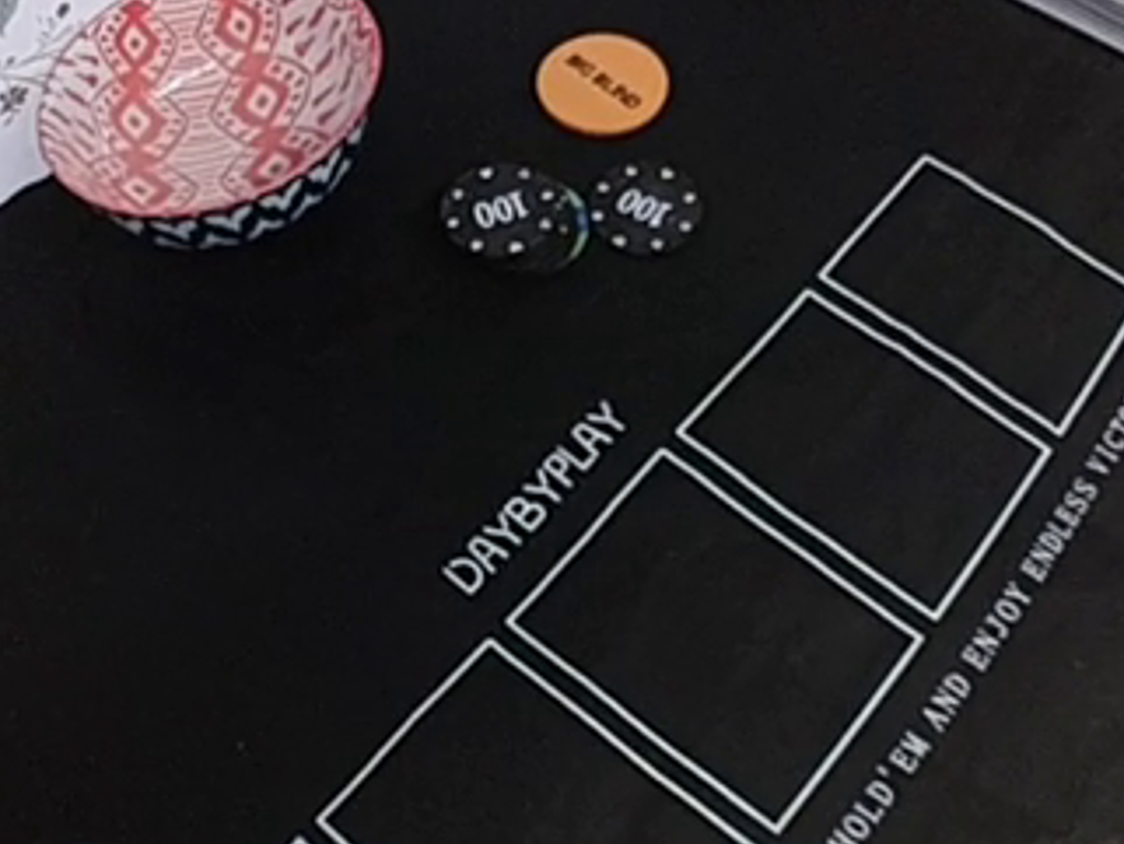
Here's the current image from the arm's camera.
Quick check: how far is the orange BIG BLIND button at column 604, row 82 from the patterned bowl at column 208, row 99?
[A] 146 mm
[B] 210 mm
[A] 146 mm
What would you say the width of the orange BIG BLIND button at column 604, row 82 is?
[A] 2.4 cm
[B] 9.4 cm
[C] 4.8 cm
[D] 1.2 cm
[C] 4.8 cm
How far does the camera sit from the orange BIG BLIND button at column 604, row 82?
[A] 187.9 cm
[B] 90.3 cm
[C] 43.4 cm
[C] 43.4 cm
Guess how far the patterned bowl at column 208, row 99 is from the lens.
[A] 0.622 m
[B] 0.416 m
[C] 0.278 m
[B] 0.416 m
